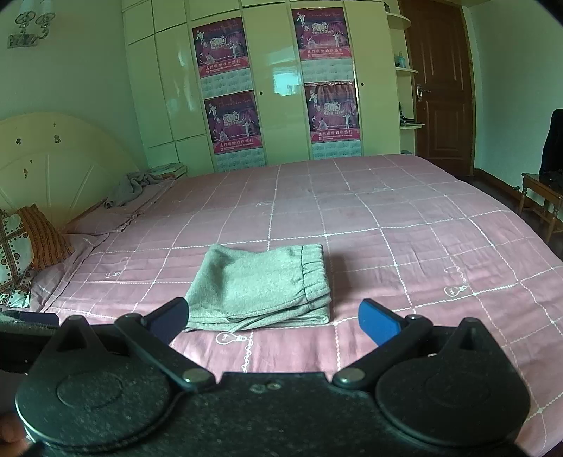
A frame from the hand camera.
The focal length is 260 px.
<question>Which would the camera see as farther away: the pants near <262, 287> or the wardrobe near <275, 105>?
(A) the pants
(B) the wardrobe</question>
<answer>(B) the wardrobe</answer>
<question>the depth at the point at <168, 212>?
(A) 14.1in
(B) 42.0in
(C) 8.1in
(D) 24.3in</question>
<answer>(B) 42.0in</answer>
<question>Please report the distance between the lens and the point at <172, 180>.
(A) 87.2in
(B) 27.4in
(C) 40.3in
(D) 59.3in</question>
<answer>(D) 59.3in</answer>
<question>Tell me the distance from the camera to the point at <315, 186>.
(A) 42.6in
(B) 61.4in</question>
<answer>(A) 42.6in</answer>
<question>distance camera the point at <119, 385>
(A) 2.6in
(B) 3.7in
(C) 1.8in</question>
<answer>(C) 1.8in</answer>
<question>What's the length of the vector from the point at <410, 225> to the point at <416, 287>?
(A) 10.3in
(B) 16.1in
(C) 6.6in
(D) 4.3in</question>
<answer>(A) 10.3in</answer>
